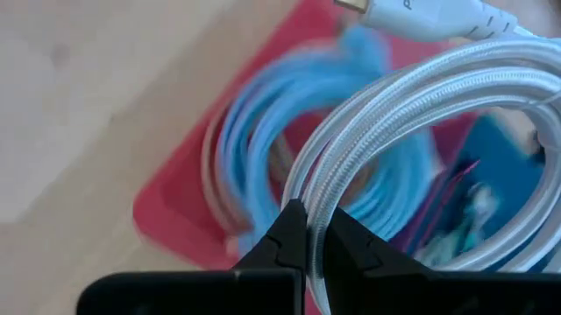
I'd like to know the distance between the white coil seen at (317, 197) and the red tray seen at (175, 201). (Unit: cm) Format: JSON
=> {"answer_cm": 16.4}
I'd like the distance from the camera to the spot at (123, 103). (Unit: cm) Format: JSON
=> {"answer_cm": 20.7}
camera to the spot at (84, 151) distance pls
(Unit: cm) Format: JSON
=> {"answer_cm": 19.8}
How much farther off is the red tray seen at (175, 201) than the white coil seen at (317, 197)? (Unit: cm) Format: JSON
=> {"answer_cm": 13.3}
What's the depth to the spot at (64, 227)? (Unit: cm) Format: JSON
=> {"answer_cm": 19.4}
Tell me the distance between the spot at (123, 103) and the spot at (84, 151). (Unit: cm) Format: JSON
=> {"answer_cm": 4.3}
